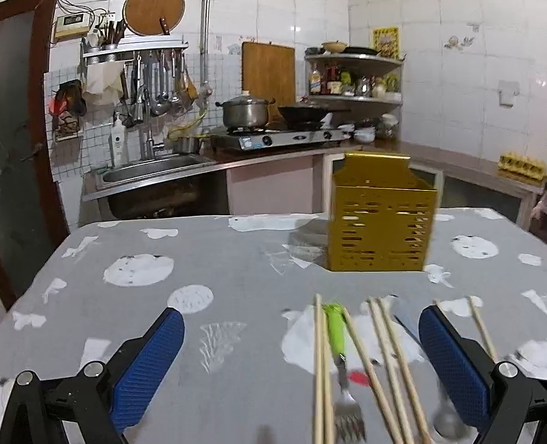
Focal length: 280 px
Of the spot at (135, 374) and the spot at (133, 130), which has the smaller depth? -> the spot at (135, 374)
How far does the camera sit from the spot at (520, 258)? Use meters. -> I'd say 0.40 m.
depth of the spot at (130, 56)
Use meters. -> About 1.19 m from the camera.
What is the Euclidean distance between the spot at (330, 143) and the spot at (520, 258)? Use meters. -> It comes to 1.38 m.
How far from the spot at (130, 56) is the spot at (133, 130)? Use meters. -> ~0.42 m
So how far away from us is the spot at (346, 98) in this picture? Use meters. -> About 1.87 m.
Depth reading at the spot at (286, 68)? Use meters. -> Somewhere near 1.83 m.
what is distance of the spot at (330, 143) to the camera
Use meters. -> The spot at (330, 143) sits about 1.65 m away.
